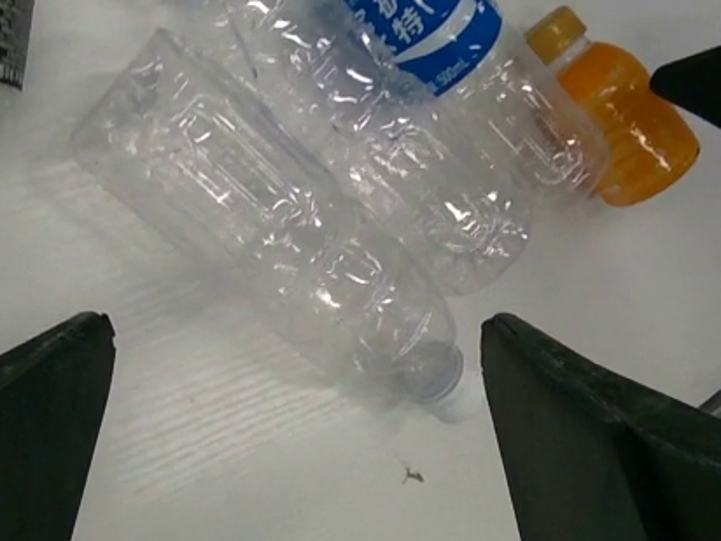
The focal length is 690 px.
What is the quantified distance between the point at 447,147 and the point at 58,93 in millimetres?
172

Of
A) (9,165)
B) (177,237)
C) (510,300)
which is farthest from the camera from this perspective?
(510,300)

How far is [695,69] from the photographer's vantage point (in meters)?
0.322

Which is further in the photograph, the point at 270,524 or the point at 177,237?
the point at 270,524

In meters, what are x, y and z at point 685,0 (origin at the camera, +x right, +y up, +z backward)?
(0.254, 0.211, -0.540)

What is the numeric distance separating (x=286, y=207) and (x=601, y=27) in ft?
1.023

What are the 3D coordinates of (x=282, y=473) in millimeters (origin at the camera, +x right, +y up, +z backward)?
(-35, -90, -304)

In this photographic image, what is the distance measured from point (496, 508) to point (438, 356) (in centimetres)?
12.8

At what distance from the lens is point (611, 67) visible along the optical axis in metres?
0.386

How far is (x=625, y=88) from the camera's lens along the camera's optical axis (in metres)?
0.387

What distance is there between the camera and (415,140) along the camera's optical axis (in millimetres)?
320

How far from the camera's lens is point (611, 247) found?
459mm

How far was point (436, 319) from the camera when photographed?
0.301m

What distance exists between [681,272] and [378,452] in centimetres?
29.5

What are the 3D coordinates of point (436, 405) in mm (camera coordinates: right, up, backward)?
(34, -61, -317)

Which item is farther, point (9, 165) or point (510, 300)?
point (510, 300)

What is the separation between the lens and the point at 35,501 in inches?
4.31

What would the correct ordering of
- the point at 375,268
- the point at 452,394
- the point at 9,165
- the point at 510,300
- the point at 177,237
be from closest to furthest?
1. the point at 9,165
2. the point at 177,237
3. the point at 375,268
4. the point at 452,394
5. the point at 510,300

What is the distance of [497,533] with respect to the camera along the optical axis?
1.253ft

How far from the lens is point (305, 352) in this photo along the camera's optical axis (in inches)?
12.21

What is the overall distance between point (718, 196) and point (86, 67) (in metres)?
0.482

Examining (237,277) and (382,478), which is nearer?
(237,277)

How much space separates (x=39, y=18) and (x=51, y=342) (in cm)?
18.5
